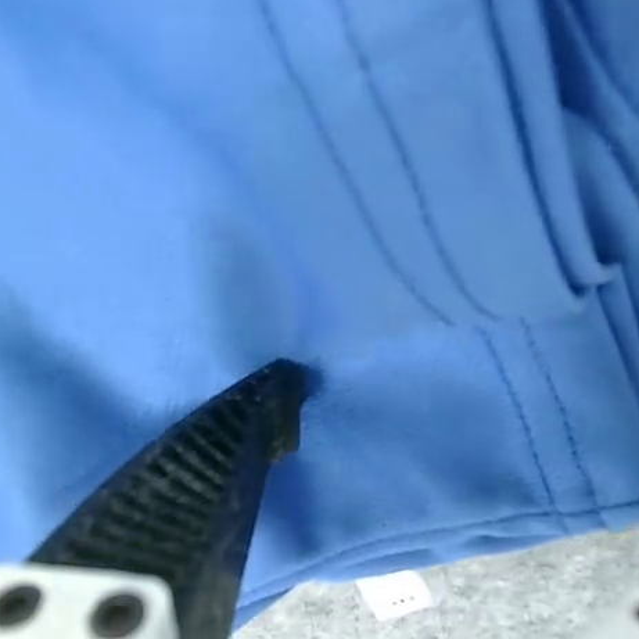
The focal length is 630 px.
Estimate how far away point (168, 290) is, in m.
0.125
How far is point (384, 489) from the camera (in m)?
0.134
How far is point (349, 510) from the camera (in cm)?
13.5
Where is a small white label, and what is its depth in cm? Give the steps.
Position in the image: (392, 593)
Endpoints: (364, 601), (427, 589)
Span in pixels = sqrt((427 - 364)^2 + (601 - 589)^2) = 64 px
Actual span: about 1.8 cm
Distance = focal length * actual span / span in pixels = 630 * 1.8 / 64 = 17.7 cm
